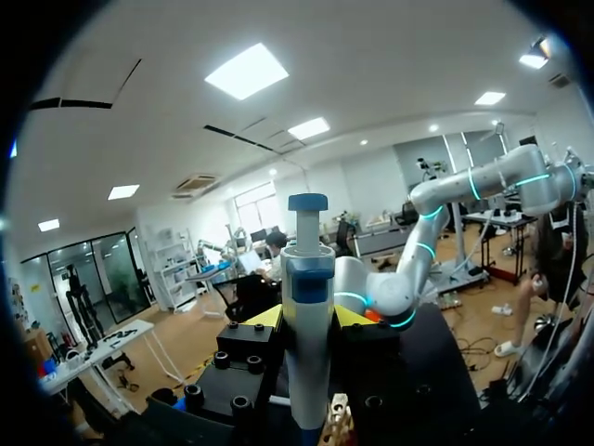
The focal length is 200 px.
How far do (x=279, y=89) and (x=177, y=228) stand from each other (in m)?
4.32

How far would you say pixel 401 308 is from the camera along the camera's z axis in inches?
13.78

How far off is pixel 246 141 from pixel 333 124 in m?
1.50

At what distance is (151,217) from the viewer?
3705 millimetres

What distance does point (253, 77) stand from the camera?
4.352 feet

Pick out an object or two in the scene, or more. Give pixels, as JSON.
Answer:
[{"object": "pipette", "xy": [308, 297]}]

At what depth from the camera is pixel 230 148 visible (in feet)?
9.30

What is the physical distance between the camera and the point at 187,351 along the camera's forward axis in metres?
1.89

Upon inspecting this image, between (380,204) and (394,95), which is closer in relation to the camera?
(394,95)

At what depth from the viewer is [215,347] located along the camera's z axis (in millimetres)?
1958

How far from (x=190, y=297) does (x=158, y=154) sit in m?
3.36

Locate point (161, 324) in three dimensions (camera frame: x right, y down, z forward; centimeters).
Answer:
(-288.1, 183.2, 280.0)

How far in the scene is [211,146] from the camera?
8.225 feet

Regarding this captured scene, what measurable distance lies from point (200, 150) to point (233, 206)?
371.0 centimetres

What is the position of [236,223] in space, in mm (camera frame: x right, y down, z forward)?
(-2300, -291, 6196)

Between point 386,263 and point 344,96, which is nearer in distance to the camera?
point 344,96

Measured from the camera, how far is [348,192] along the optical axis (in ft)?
17.02

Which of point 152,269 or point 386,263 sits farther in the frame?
point 152,269
